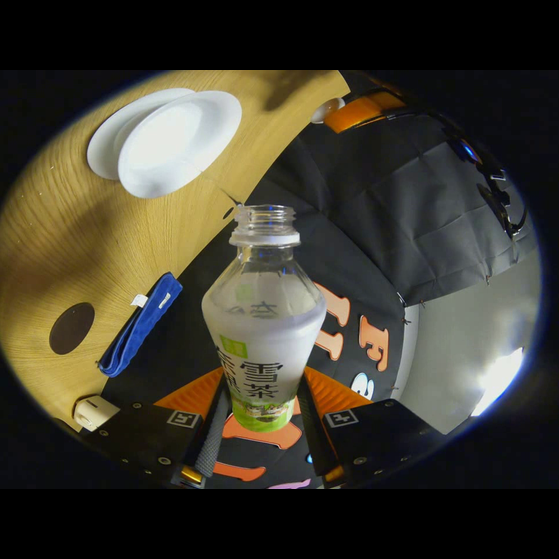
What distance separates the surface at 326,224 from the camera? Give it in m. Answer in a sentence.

Relative to the camera, the surface at 326,224 sits at a depth of 0.818 m.

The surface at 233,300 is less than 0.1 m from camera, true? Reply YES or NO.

YES

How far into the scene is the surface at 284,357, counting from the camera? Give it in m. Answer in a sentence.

The camera sees the surface at 284,357 at a depth of 0.074 m.

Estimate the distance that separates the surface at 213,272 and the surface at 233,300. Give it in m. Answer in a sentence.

The distance separating the surface at 213,272 and the surface at 233,300 is roughly 0.557 m.

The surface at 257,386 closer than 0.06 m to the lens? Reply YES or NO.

NO

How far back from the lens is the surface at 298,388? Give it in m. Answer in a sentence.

The depth of the surface at 298,388 is 0.106 m.

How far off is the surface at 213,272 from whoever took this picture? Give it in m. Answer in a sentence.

The distance between the lens and the surface at 213,272 is 0.591 m.

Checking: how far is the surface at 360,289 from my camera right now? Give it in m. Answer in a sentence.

The camera sees the surface at 360,289 at a depth of 0.915 m.

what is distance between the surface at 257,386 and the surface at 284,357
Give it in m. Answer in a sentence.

A straight line from the surface at 257,386 to the surface at 284,357 would be 0.031 m long.

